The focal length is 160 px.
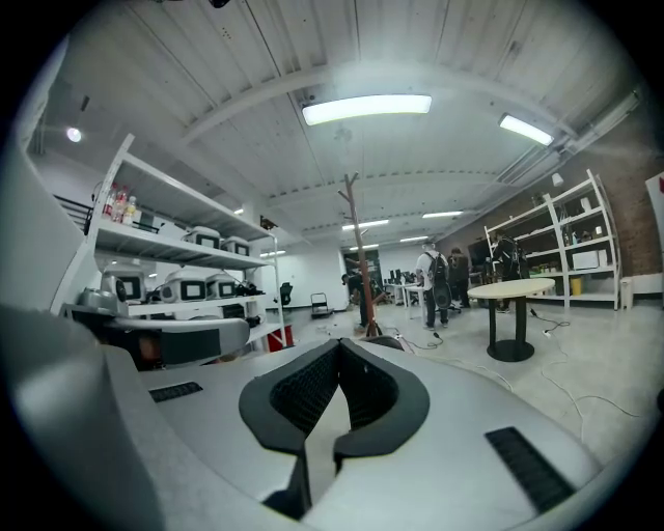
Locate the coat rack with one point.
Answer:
(362, 266)

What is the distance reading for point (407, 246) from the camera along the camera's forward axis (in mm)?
5101

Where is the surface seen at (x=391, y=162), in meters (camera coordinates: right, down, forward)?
(0.843, -1.628, 2.162)

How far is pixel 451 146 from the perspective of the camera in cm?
171.4

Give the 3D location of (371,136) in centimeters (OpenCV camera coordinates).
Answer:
(42.5, -164.1, 164.9)

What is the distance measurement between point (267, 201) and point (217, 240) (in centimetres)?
179.9

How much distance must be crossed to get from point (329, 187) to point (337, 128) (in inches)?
45.20

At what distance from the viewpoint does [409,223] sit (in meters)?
4.664

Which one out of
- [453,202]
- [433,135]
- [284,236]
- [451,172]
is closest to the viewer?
[433,135]

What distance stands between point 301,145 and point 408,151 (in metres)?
1.538

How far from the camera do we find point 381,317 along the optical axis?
381.0cm

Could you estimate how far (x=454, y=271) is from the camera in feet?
10.220

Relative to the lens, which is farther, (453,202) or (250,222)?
(453,202)

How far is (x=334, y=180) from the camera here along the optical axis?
2558 mm

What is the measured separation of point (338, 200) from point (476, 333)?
136.46 inches

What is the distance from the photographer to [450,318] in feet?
8.541

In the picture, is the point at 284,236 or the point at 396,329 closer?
the point at 396,329

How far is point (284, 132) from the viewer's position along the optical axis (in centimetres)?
144.1
